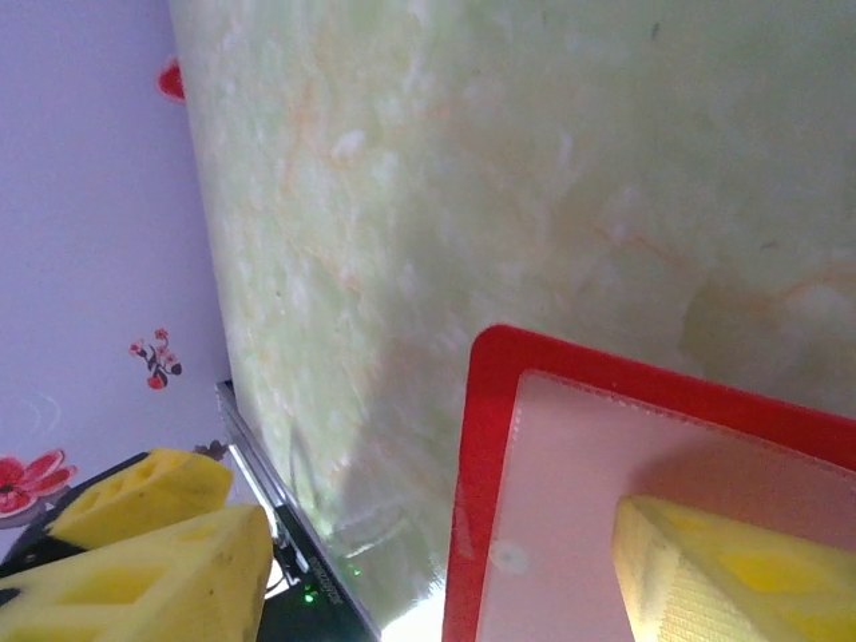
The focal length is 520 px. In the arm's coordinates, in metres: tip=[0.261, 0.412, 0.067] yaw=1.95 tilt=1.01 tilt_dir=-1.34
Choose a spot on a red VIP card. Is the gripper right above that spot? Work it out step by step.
Red VIP card: pixel (571, 427)
Going straight down, the gripper lands at: (524, 488)
Error right in the image ~ 0.008 m
Error up in the image ~ 0.015 m
Image right, in the arm's axes = (cos(yaw), sin(yaw)) = (cos(1.95), sin(1.95)) = (-0.370, 0.929)
Image up, in the arm's axes = (-sin(yaw), cos(yaw)) = (-0.929, -0.370)
Move = error right * image right + error up * image up = 0.008 * (-0.370, 0.929) + 0.015 * (-0.929, -0.370) = (-0.017, 0.002) m
New position = tip + move = (0.261, 0.412) + (-0.017, 0.002) = (0.244, 0.414) m
Length of the move = sqrt((-0.017)**2 + 0.002**2) = 0.017 m
Lined up (within 0.02 m)? 0.017 < 0.02, so yes
